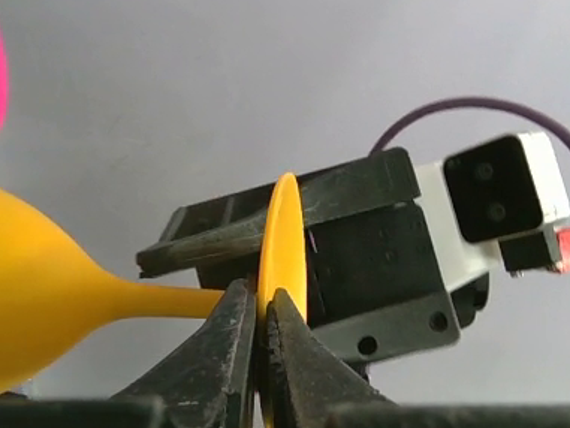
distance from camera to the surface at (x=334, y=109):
672 millimeters.
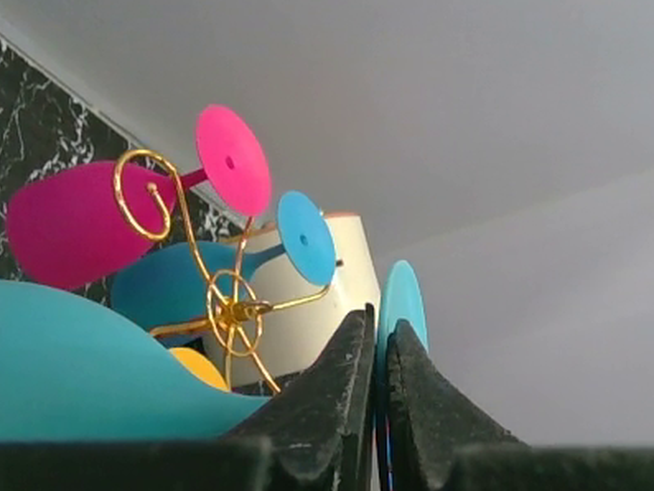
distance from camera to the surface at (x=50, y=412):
154 millimeters.
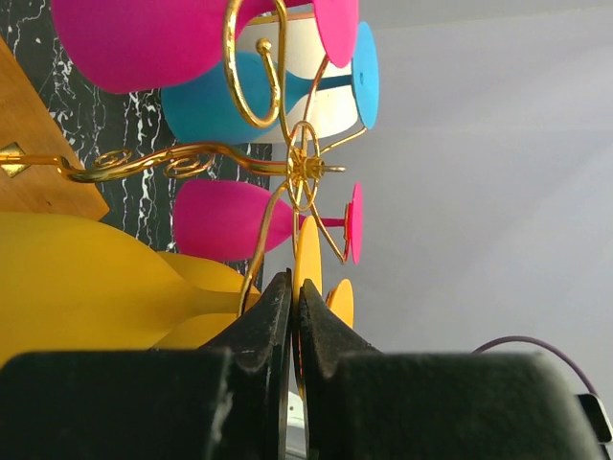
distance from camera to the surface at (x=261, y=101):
298 millimeters.
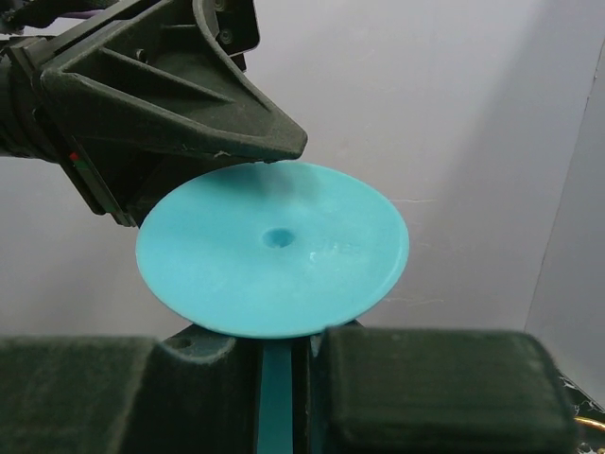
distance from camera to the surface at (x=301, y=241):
102 millimeters.
